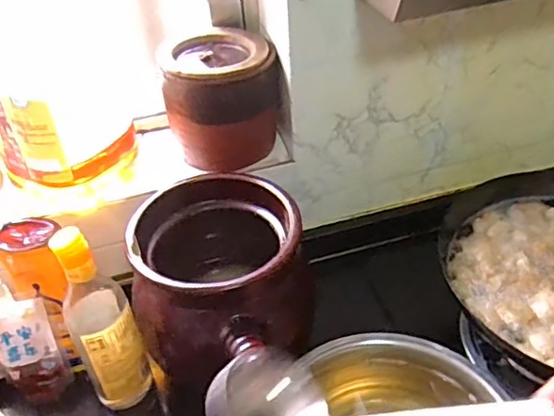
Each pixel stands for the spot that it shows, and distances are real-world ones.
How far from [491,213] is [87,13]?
0.59 meters

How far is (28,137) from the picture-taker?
0.67 m

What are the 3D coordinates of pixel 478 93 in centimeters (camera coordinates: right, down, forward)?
(28.6, -16.2, 84.3)

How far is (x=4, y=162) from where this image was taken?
2.441 ft

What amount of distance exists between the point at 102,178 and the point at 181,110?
5.76 inches

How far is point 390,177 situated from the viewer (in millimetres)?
896

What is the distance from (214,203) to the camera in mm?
693

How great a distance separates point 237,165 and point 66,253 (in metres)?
0.28

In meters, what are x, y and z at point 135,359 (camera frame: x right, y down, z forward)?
(-0.166, 0.178, 0.689)

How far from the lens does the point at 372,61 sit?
2.464 ft

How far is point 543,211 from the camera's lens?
79.2 cm

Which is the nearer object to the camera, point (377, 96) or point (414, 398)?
point (414, 398)

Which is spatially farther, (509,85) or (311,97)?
(509,85)

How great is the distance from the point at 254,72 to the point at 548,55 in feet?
1.42

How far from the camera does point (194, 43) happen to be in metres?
0.79

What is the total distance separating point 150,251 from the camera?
2.114ft

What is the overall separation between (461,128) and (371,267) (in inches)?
9.64

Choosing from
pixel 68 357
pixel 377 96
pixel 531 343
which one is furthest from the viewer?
pixel 377 96

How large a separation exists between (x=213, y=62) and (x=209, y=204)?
0.19 metres

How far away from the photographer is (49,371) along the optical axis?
707 mm

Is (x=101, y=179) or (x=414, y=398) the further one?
(x=101, y=179)

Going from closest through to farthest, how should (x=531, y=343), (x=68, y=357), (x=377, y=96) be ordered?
(x=531, y=343), (x=68, y=357), (x=377, y=96)

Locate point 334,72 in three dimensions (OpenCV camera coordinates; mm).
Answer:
(72, -170, 743)
